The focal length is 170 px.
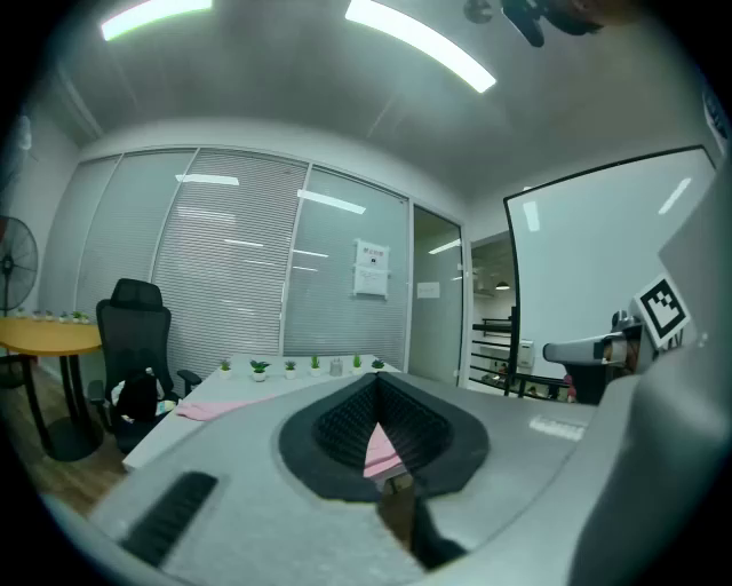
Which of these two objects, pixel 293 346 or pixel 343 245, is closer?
pixel 293 346

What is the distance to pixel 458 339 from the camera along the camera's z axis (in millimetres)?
2051

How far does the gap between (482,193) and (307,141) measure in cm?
239.2

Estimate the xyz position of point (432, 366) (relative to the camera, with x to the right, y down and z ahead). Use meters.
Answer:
(0.716, 0.916, 1.863)

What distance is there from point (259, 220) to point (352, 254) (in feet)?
2.638

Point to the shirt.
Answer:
[380, 450]

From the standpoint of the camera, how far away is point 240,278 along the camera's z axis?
3.446ft

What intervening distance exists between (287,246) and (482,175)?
9.360 ft

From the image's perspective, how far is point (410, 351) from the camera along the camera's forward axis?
5.660 feet

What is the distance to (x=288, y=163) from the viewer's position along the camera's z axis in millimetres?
1255

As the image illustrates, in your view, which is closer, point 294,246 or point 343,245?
point 294,246

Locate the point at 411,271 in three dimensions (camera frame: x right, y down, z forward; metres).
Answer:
(0.395, -0.173, 1.701)

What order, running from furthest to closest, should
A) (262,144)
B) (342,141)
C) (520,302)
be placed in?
(342,141), (262,144), (520,302)

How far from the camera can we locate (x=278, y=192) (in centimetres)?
120.9

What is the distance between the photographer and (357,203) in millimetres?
1521

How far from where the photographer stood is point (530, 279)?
0.623 metres

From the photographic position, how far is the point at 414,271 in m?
1.887

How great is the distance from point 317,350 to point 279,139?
1.960 metres
